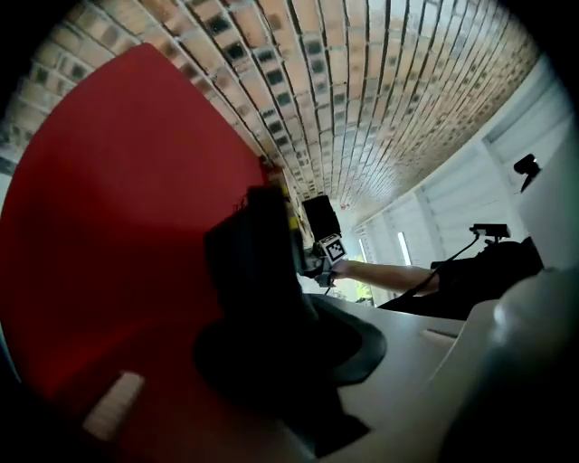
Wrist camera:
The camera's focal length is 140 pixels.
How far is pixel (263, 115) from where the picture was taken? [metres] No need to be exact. 0.37 m
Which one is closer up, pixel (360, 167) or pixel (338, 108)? pixel (338, 108)
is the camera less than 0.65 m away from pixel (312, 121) yes
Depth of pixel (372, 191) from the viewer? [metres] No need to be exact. 1.42 m
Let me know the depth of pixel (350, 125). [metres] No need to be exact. 0.47 m
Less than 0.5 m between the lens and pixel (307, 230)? no
